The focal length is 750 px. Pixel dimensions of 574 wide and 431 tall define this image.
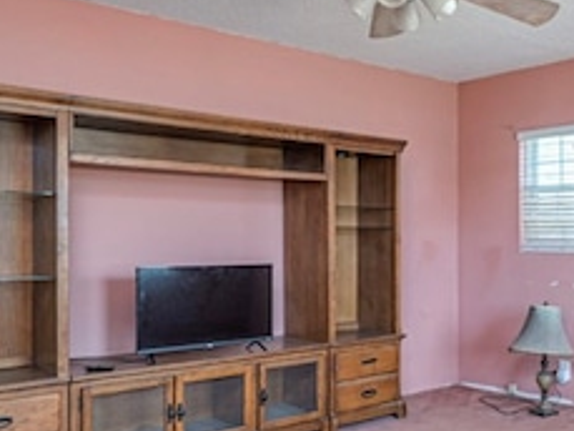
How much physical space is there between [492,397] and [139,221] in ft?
8.81

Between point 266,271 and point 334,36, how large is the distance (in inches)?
59.6

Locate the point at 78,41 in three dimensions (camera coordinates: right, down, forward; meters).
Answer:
(-1.04, -0.91, 4.44)

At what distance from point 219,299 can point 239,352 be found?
12.4 inches

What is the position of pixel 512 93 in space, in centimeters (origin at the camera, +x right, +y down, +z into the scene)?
(168, -91, 546)

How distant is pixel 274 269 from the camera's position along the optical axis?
5.01m

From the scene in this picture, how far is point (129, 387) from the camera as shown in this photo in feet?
13.0

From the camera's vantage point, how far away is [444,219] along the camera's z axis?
582 cm

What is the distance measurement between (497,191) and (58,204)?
122 inches

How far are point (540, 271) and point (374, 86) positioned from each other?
5.89ft

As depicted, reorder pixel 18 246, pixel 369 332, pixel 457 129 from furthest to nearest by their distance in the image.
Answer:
1. pixel 457 129
2. pixel 369 332
3. pixel 18 246

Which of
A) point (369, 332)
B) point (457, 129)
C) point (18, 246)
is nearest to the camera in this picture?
point (18, 246)

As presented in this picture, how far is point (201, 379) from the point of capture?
417 centimetres

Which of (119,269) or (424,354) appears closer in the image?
(119,269)

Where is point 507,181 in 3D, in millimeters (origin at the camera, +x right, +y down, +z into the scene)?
(1643, -258, 5462)

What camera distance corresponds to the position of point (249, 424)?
168 inches

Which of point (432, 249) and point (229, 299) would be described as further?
point (432, 249)

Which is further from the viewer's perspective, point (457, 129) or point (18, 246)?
point (457, 129)

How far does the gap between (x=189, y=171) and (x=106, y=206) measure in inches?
20.3

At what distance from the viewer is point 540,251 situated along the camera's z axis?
519 centimetres

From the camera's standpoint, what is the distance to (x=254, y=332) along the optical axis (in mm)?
4550

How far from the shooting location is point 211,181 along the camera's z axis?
4854 millimetres

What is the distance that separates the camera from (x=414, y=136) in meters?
5.69
